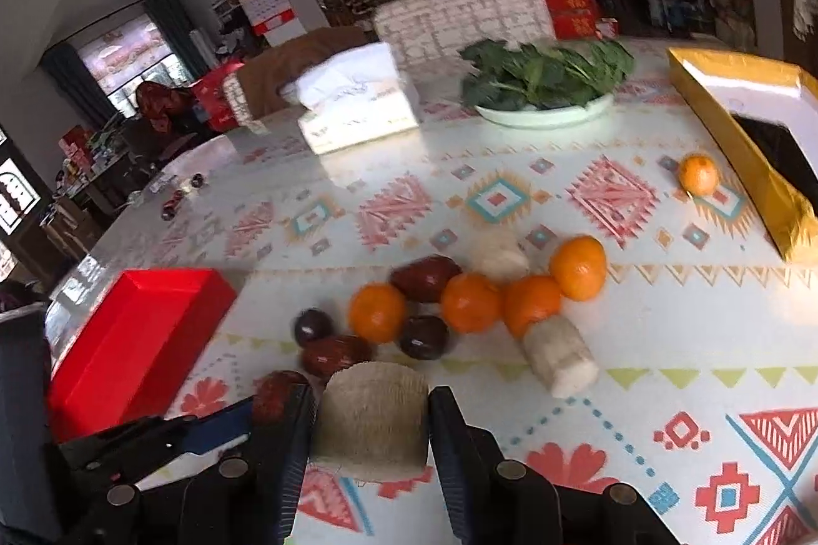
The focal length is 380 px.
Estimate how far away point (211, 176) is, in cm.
65.0
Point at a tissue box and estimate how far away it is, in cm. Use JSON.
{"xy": [336, 125], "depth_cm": 43.3}
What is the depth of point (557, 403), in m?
0.165
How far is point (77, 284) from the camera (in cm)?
66.8
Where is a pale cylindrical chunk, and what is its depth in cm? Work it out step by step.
Location: (371, 430)
Opposite edges: (317, 415), (427, 427)
Apparent size = √((427 − 317)² + (427 − 415)²) = 111 px
Actual size ≈ 3.2 cm
Distance from the camera = focal length × actual size ÷ apparent size = 380 × 3.2 ÷ 111 = 11.0 cm
